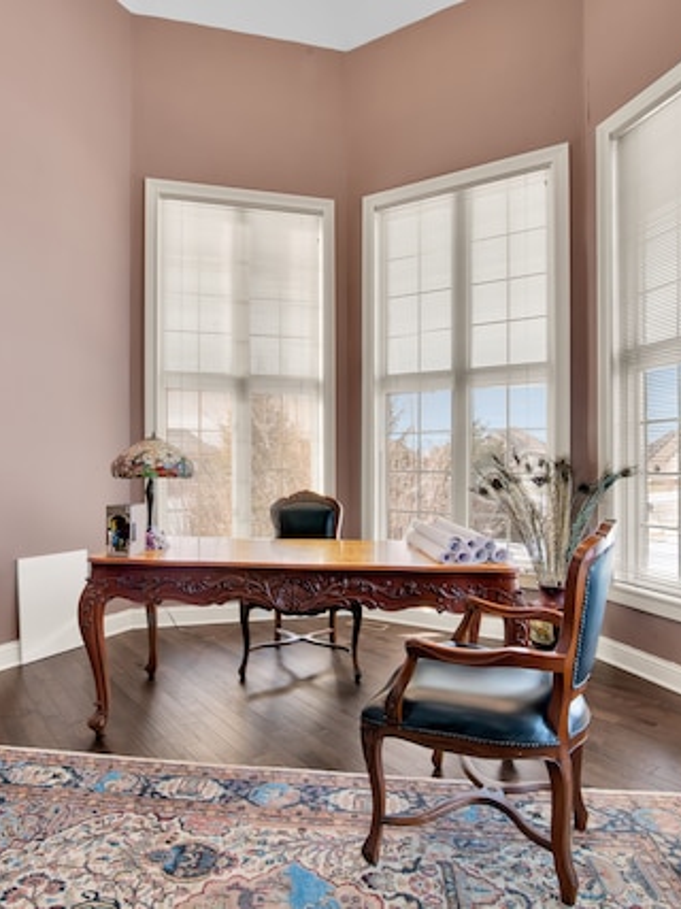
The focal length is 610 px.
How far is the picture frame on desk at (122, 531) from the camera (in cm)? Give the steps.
Endpoints: (120, 504), (120, 553)
Real size ~ 22.1 cm
Size in the image = 553 - 504 = 49 px
Depth = focal length * real size / size in the image = 610 * 22.1 / 49 = 275.1 cm
